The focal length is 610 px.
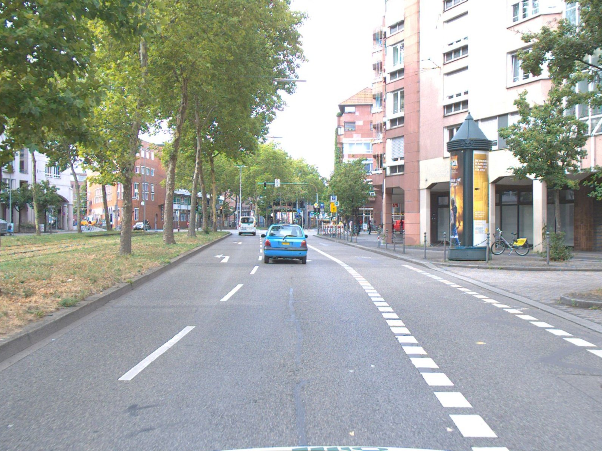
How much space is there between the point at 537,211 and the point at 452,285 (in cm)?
1366

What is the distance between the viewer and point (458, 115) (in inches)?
1245

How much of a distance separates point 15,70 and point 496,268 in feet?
51.2

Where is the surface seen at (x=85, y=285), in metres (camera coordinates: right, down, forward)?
(-4.13, 1.10, 11.73)

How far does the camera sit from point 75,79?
10537 mm

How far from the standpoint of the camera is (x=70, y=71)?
11.1 metres

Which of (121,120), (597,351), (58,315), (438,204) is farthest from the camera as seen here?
(438,204)

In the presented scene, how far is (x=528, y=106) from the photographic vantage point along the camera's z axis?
23.6 meters

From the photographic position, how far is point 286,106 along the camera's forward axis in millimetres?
43652

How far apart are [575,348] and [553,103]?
1596 centimetres

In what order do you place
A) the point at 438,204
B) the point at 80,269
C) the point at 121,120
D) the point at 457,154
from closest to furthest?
1. the point at 80,269
2. the point at 121,120
3. the point at 457,154
4. the point at 438,204

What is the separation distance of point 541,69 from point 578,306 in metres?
5.17

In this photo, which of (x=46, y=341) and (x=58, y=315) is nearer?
(x=46, y=341)

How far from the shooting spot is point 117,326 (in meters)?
8.73

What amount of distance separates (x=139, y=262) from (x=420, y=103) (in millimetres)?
21568

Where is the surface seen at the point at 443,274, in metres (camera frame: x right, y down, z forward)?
(4.25, 1.41, 18.15)

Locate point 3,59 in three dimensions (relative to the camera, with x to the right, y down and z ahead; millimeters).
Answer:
(-4441, -2372, 9114)

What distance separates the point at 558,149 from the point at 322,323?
1509 cm

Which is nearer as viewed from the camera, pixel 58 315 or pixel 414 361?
pixel 414 361

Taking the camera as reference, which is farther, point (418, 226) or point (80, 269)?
point (418, 226)

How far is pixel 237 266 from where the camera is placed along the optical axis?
2044 cm

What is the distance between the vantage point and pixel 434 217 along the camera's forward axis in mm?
37580

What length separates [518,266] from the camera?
1956 centimetres
